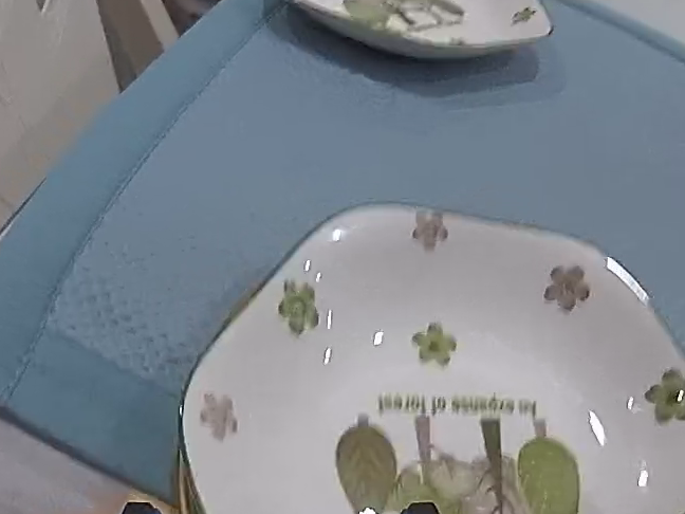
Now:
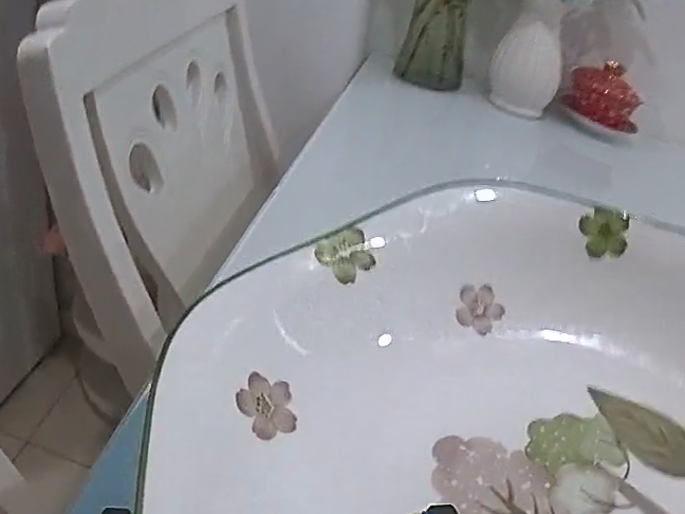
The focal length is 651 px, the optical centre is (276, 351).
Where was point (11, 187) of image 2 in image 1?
out of view
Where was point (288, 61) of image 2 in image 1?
out of view
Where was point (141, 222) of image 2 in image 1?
out of view
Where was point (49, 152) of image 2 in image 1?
out of view
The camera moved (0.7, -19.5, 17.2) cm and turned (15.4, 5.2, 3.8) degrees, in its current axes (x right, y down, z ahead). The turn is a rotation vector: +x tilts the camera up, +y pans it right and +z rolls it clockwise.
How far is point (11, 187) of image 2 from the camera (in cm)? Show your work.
Same point in image 1: out of view, so can't triangulate
Estimated depth ~ 104.0 cm
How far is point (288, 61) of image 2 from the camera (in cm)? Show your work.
Same point in image 1: out of view, so can't triangulate
Estimated depth ~ 74.2 cm
